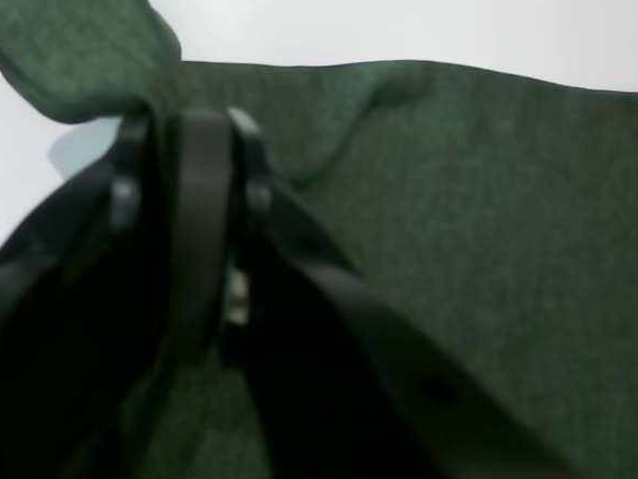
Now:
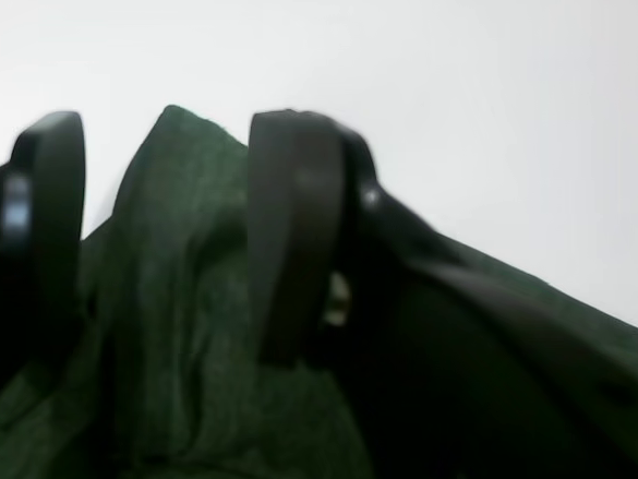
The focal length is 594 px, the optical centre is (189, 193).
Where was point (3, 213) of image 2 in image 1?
on the gripper
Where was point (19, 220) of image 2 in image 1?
moved
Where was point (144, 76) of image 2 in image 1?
out of view
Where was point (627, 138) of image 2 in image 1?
hidden
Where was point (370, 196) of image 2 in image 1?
on the gripper
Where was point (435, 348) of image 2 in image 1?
on the gripper
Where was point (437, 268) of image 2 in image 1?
on the gripper
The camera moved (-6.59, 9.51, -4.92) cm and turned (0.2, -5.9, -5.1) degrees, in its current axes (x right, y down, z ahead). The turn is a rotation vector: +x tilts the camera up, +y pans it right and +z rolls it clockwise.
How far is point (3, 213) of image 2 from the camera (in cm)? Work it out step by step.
Match in image 1: it moves with the camera, so can't triangulate
Depth by eye ≈ 8.8 cm
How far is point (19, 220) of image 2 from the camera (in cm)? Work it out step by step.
Match in image 1: it moved, so can't triangulate
Depth by eye ≈ 8.7 cm
